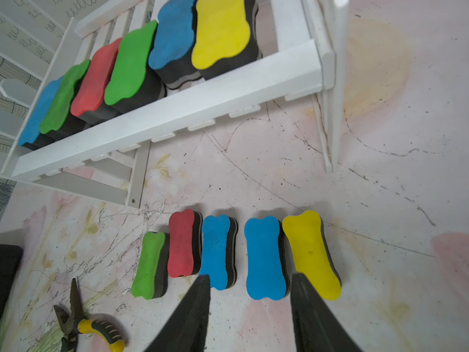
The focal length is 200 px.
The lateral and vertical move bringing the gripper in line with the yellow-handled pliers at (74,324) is 234 millimeters left and 200 millimeters down.
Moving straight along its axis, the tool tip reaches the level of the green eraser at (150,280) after 91 millimeters.
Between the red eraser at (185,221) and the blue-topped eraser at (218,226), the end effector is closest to the blue-topped eraser.
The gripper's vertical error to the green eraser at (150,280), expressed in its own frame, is 122 millimeters down.
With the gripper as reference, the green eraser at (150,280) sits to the left.
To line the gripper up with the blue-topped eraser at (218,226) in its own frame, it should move 35 millimeters left and 63 millimeters down.
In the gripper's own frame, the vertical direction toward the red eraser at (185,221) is down.
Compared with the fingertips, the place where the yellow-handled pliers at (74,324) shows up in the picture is lower.
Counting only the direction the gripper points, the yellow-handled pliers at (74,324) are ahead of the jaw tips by 86 millimeters.
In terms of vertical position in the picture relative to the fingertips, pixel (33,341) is further down.
